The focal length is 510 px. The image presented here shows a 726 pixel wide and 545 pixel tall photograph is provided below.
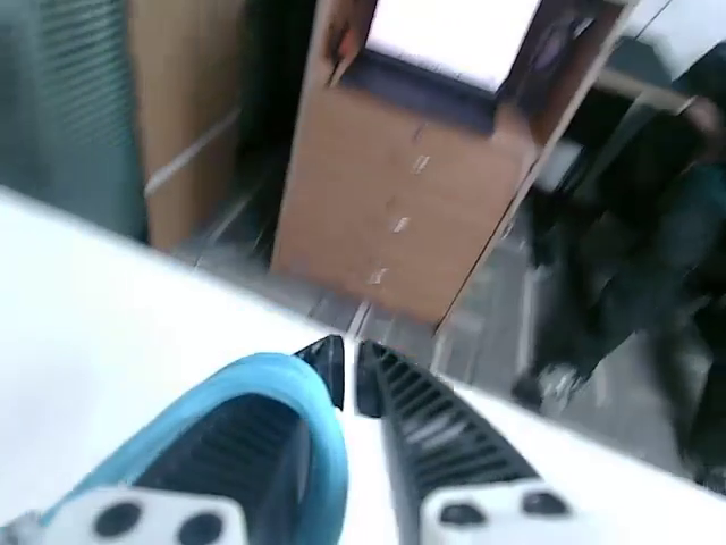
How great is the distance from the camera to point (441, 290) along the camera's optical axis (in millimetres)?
1441

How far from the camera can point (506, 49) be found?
119.3cm

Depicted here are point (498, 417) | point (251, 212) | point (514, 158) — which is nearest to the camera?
point (498, 417)

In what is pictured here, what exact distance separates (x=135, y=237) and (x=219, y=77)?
0.459 meters

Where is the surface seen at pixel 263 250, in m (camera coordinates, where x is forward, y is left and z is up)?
(1.633, 0.301, 0.051)

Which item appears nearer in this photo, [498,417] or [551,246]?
[498,417]

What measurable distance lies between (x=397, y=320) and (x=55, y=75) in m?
1.075

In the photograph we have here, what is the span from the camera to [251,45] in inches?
55.37

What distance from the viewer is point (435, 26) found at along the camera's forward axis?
119.3 centimetres

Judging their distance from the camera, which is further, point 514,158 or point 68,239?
point 514,158

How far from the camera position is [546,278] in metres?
1.897

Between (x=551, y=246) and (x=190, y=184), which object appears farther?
(x=551, y=246)

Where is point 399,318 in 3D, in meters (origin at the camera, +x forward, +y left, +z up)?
(1.576, -0.129, -0.161)

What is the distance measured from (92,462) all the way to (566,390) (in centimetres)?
135.8

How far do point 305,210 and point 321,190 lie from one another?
0.297 ft

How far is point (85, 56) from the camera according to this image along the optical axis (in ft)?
2.881

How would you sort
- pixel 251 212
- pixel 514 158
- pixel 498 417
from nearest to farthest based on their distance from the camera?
1. pixel 498 417
2. pixel 514 158
3. pixel 251 212

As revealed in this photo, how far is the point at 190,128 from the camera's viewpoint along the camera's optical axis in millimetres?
1284

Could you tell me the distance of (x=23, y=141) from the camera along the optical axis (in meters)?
0.835

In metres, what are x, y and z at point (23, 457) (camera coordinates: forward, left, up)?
(0.337, 0.220, -0.125)

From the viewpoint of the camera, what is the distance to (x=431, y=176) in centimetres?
119.3

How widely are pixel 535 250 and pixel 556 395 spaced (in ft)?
2.367

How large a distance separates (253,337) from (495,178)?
854 mm
